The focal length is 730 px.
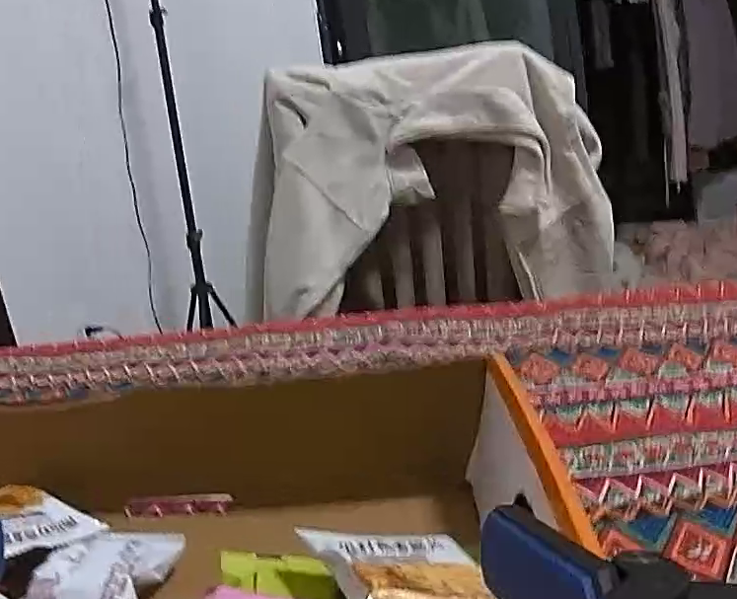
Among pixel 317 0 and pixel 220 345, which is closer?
pixel 220 345

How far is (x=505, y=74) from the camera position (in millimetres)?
1089

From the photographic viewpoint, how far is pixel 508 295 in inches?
46.42

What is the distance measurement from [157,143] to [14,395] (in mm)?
1309

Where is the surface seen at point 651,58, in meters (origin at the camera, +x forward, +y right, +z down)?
(2.923, 1.264, -1.043)

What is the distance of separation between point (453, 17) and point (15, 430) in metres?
1.862

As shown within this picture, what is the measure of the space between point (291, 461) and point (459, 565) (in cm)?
12.3

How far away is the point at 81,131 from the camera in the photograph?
1.559 m

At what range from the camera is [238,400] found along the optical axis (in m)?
0.342

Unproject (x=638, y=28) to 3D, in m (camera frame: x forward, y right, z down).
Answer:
(2.874, 1.200, -1.162)

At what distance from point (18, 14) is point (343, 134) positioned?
0.782 metres

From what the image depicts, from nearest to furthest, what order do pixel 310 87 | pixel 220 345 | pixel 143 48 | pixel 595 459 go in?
pixel 595 459 < pixel 220 345 < pixel 310 87 < pixel 143 48

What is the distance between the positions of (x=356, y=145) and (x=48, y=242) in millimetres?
692

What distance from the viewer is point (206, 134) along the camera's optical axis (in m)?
1.772

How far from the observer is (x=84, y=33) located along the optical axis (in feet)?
5.105

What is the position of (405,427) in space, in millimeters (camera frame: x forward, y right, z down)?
(349, 18, 61)

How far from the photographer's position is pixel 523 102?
3.553ft

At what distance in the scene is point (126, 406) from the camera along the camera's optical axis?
13.46 inches

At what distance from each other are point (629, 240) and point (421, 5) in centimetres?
179.0

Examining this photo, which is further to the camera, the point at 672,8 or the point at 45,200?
the point at 672,8

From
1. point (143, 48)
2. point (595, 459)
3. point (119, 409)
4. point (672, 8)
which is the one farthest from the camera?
point (672, 8)

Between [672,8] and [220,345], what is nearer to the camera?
[220,345]

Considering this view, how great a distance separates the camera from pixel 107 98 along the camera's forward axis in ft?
5.519
